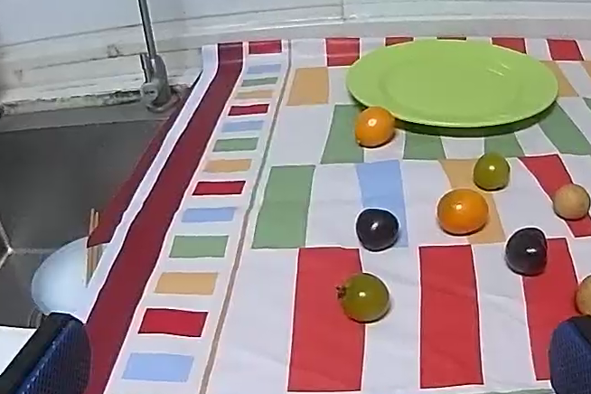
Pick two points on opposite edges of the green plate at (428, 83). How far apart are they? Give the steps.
True span ≈ 21.7 cm
Edges: (347, 84), (557, 84)
Apparent span = 557 - 347 = 210 px
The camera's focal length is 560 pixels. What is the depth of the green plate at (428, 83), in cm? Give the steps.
Depth = focal length · true span / apparent span = 560 · 21.7 / 210 = 57.9 cm
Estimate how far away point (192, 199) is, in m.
0.434
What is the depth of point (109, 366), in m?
0.291
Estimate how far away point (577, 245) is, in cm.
35.0
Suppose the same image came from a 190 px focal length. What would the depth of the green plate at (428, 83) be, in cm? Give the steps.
Depth = focal length · true span / apparent span = 190 · 21.7 / 210 = 19.6 cm
